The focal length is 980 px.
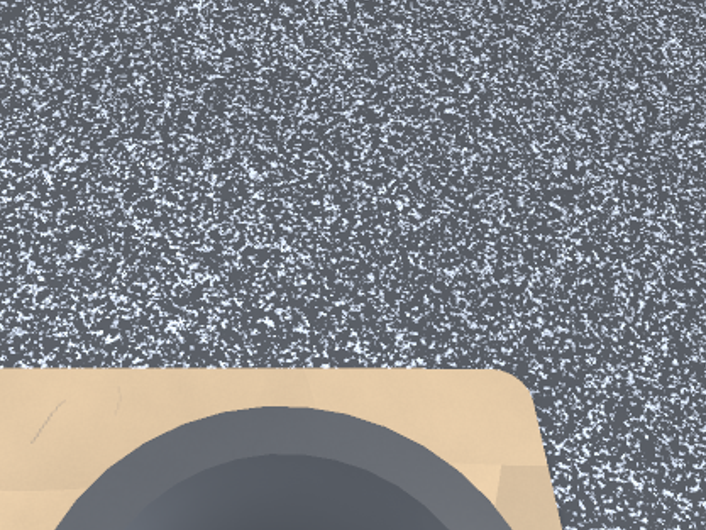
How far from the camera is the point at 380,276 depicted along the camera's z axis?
11.27 inches

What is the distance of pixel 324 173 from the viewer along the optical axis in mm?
309

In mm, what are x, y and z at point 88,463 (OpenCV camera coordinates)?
(-65, 49, 234)

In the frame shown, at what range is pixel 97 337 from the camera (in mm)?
259

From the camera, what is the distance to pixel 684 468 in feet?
0.857

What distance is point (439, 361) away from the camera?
271 millimetres

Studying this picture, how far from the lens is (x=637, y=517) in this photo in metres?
0.250

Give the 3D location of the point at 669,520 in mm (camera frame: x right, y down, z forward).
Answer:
(81, 66, 251)

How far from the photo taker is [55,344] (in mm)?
255

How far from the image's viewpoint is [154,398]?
248 mm

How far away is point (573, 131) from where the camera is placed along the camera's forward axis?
33.7cm

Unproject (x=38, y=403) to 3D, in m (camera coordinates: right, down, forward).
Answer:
(-0.080, 0.035, 0.242)
